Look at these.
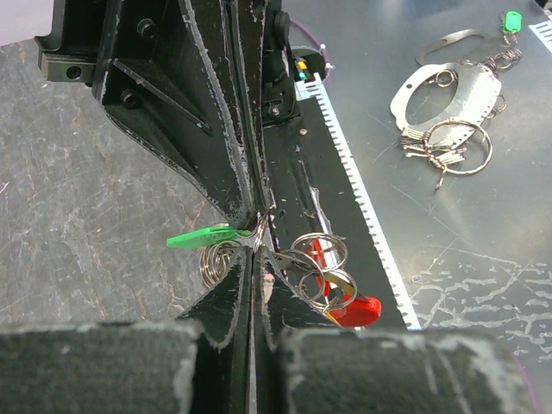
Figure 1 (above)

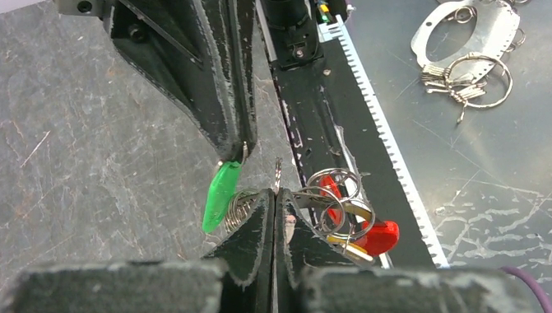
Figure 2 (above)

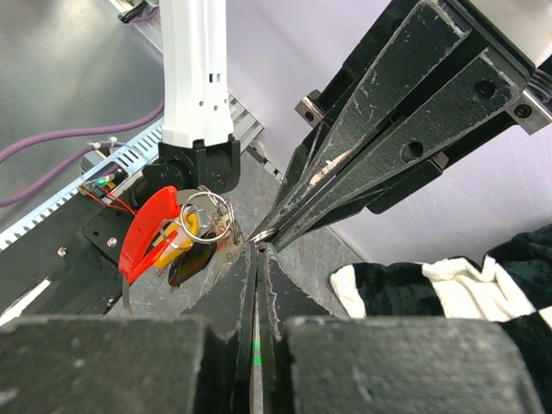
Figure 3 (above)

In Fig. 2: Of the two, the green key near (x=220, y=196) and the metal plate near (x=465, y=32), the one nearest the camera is the green key.
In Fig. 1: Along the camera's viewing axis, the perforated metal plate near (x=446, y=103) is 0.538 m out.
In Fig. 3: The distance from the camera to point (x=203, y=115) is 0.365 m.
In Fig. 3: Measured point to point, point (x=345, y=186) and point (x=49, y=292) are 0.337 m apart.
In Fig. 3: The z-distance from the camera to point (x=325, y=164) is 0.160 m.
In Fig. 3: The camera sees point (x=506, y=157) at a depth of 0.609 m.
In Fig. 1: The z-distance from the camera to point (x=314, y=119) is 0.545 m.
